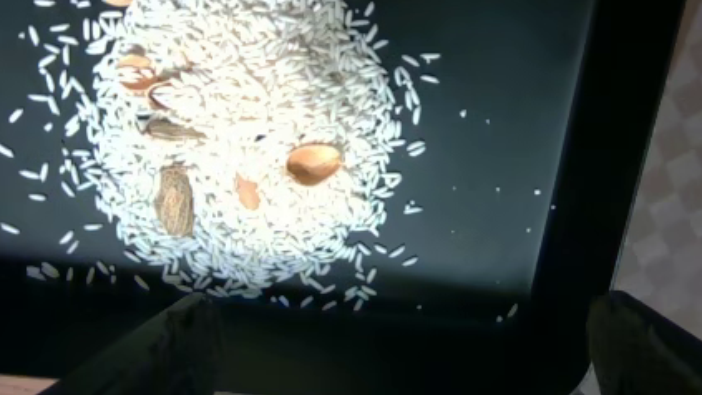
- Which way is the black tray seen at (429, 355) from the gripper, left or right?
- Right, no doubt.
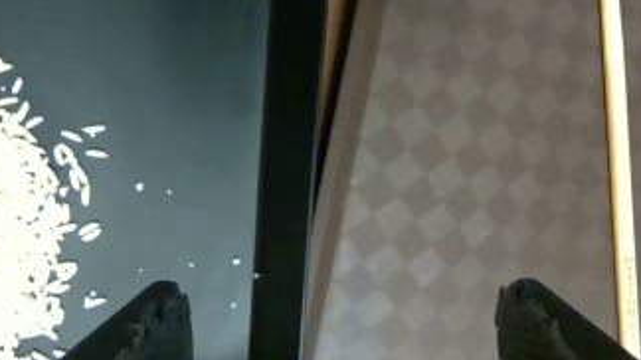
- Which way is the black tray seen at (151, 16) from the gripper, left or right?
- Left, no doubt.
